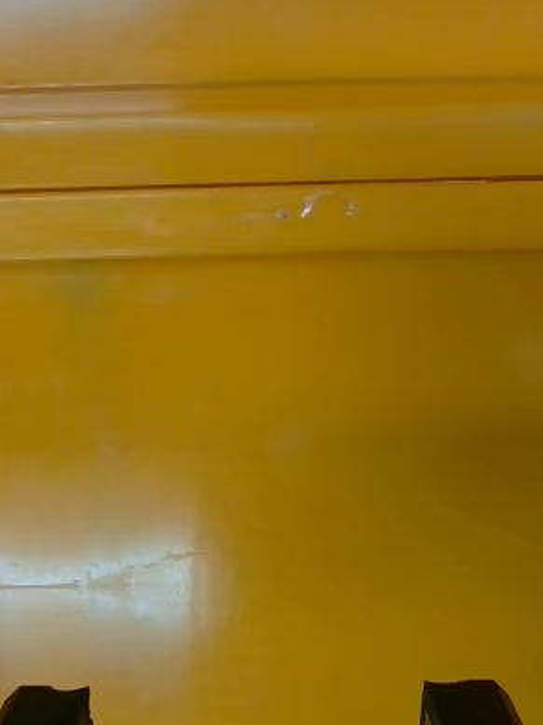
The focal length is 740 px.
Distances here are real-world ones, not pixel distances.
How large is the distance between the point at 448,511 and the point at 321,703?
0.328 ft

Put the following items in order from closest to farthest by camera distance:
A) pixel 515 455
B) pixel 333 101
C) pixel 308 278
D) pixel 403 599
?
pixel 333 101 < pixel 308 278 < pixel 515 455 < pixel 403 599

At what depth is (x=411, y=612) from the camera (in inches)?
10.98

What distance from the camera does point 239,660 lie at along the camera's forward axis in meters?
0.286

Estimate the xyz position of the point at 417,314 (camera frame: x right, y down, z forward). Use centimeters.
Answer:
(4.7, -1.6, 23.6)

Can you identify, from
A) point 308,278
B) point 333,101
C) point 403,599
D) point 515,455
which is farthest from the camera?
point 403,599

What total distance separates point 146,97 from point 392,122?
0.086m

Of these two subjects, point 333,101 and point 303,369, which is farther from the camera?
point 303,369

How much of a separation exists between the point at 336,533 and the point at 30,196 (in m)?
0.164

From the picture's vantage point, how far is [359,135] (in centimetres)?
15.6

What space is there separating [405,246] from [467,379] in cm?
9.3

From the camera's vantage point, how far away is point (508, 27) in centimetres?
20.7

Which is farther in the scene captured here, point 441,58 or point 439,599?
point 439,599

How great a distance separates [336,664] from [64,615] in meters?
0.107

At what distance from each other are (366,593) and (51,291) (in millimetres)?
158

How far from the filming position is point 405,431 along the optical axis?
251mm

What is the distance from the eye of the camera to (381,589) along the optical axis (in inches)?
10.82

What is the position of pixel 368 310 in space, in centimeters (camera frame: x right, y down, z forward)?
(3.1, -1.7, 23.6)

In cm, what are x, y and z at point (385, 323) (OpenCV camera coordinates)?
(3.7, -1.3, 23.7)

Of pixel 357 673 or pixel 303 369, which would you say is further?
pixel 357 673

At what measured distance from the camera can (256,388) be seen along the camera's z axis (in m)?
0.245

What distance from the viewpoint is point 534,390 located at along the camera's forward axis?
246mm

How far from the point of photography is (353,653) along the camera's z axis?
0.937 feet
